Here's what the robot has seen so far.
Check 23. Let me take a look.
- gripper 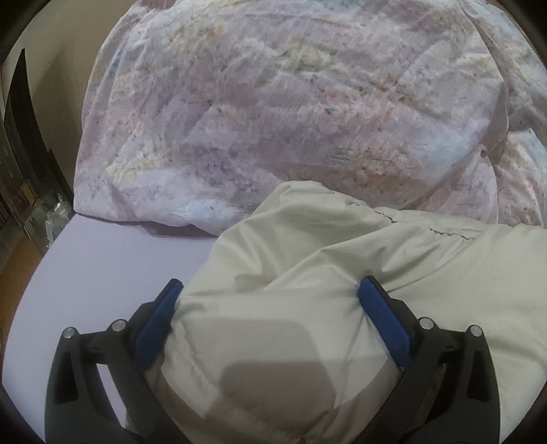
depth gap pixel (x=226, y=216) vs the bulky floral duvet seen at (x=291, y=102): 0.056 meters.
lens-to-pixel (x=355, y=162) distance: 0.129 meters.
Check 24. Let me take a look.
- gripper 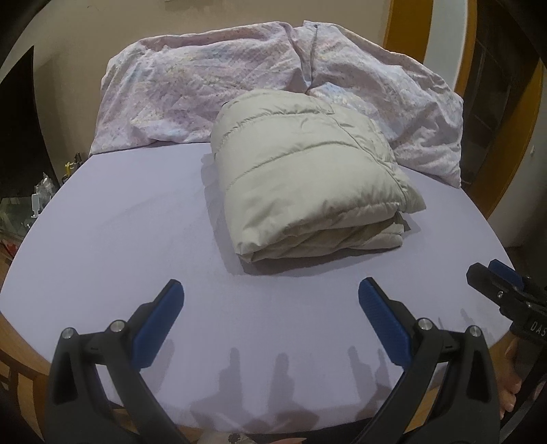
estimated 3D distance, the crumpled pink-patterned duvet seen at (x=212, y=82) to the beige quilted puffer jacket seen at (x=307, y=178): 0.364 meters.
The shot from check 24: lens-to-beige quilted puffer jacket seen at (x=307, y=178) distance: 0.206 meters.
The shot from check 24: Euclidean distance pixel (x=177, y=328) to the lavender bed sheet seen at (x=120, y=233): 0.165 meters.
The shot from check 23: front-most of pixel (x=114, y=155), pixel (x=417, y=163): Pixel (x=417, y=163).
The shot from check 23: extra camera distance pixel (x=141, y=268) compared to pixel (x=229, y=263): 0.057 meters.
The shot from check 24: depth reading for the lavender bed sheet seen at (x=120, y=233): 0.240 meters.
